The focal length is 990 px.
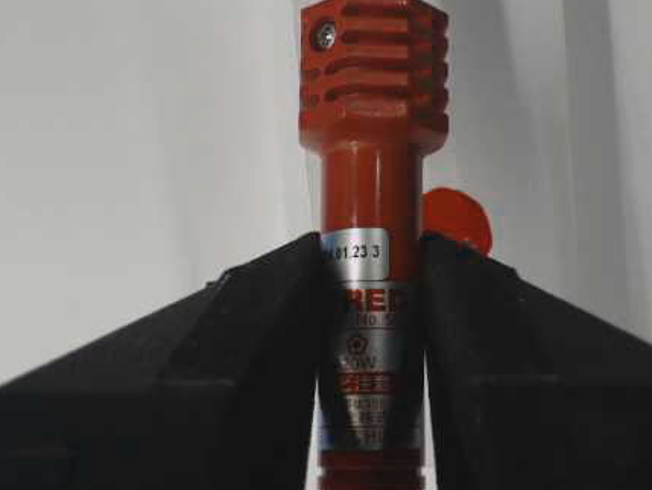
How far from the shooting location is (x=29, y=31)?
21.9 centimetres

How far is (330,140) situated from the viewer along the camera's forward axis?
0.154 metres

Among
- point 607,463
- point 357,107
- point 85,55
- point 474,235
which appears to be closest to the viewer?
point 607,463

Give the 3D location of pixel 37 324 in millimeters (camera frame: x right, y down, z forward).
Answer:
(-65, 18, 225)

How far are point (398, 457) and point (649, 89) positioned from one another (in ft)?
0.353

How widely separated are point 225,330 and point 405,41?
0.070 m

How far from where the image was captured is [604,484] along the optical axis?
0.229 feet

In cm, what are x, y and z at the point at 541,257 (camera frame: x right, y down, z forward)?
(4.4, 0.3, 20.0)

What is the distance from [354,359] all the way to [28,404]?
0.235ft

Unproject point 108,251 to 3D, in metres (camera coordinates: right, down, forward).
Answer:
(-0.048, 0.001, 0.222)

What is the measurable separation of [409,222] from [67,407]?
0.267ft

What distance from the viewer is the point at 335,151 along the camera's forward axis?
154mm

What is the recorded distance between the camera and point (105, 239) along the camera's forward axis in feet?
0.728

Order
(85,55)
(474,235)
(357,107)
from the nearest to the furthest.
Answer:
1. (357,107)
2. (474,235)
3. (85,55)

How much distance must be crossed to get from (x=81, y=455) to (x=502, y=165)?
138 millimetres

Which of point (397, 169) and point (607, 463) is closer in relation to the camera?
point (607, 463)

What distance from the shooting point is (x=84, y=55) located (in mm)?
219

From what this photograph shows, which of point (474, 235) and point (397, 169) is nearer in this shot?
point (397, 169)

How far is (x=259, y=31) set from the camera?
0.703 feet

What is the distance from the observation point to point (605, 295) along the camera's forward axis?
21.2 centimetres

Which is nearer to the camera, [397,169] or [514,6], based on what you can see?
[397,169]

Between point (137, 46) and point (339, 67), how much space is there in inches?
3.12

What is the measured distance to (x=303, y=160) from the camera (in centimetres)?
21.6
